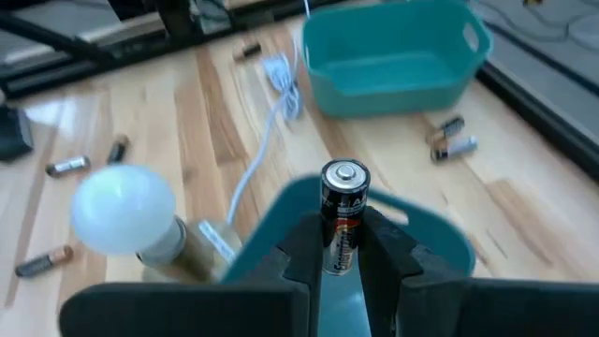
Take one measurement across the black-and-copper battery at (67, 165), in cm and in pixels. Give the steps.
Real size ≈ 5.5 cm
Edge pixels: (46, 172), (89, 160)
Size in the image = √((89 - 46)² + (172 - 160)²) = 45 px
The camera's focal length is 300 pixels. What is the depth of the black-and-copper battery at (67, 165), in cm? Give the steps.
Distance = focal length · real size / size in the image = 300 · 5.5 / 45 = 36.7 cm
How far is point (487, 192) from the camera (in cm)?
30.5
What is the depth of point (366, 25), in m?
0.417
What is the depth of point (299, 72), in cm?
45.8
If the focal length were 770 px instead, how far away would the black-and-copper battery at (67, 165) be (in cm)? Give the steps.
Distance = focal length · real size / size in the image = 770 · 5.5 / 45 = 94.1 cm
